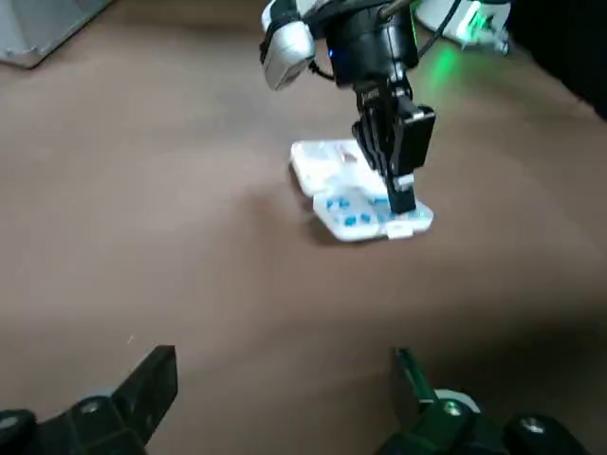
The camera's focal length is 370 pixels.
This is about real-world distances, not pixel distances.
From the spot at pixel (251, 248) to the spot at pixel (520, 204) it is 14.4 inches.
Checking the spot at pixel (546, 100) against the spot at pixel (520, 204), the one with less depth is the spot at pixel (520, 204).
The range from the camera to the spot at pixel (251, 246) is 13.8 inches.
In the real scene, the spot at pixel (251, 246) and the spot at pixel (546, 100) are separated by 27.1 inches, point to point.
